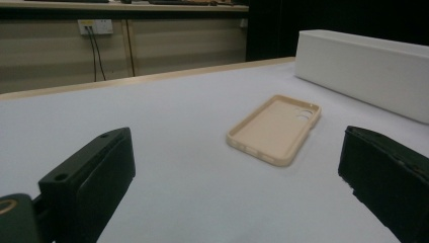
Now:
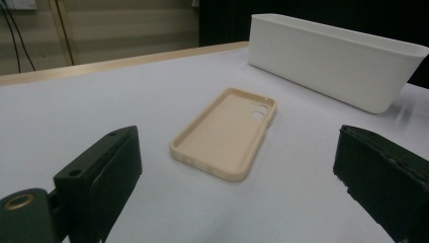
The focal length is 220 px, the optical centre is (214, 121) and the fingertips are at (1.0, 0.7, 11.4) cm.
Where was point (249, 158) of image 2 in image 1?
[293, 149]
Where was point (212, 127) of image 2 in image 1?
[261, 124]
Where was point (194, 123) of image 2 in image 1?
[246, 120]
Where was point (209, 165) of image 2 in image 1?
[259, 151]
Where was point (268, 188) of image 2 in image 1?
[310, 175]
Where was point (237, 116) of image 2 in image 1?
[283, 118]
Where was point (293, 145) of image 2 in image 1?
[336, 144]
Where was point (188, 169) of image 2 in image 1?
[241, 154]
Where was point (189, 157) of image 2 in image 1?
[242, 144]
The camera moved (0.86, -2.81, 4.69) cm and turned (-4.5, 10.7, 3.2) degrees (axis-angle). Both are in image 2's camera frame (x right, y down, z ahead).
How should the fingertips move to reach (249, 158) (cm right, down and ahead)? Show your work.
Match in image 1: (293, 149)
Lens distortion: small
Corrected for the turn = (293, 149) rotated by (4.5, -10.7, -3.2) degrees = (250, 128)
Shift in y = 128 − 158 = -30 px
Pixels from centre = 128 − 121 = 7 px
Depth = (focal length × move down − pixels from centre × move ahead) ÷ shift = (220 × (-2.81) − 7 × 4.69) ÷ (-30) = (-618.2 − 32.83) ÷ (-30) = -651.03 ÷ (-30) = 21.7 cm
Right of the camera = (x − centre x) × depth ÷ focal length = (249 − 214) × 21.7 ÷ 220 = 3.5 cm
Down from the camera = (y − centre y) × depth ÷ focal length = (158 − 121) × 21.7 ÷ 220 = 3.6 cm
From the fingertips = (right, down, depth) − fingertips = (3.5, 3.6, 21.7) − (1.0, 0.7, 11.4) = (2.5, 2.9, 10.3) cm
Between the fingers? no
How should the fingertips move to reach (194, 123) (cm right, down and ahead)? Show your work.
Match in image 1: (246, 120)
Lens distortion: small
Corrected for the turn = (246, 120) rotated by (4.5, -10.7, -3.2) degrees = (204, 102)
Shift in y = 102 − 123 = -21 px
Pixels from centre = 102 − 121 = -19 px
Depth = (focal length × move down − pixels from centre × move ahead) ÷ shift = (220 × (-2.81) − (-19) × 4.69) ÷ (-21) = (-618.2 − (-89.11)) ÷ (-21) = -529.09 ÷ (-21) = 25.2 cm
Right of the camera = (x − centre x) × depth ÷ focal length = (194 − 214) × 25.2 ÷ 220 = -2.3 cm
Down from the camera = (y − centre y) × depth ÷ focal length = (123 − 121) × 25.2 ÷ 220 = 0.2 cm
From the fingertips = (right, down, depth) − fingertips = (-2.3, 0.2, 25.2) − (1.0, 0.7, 11.4) = (-3.3, -0.5, 13.8) cm
Between the fingers? no
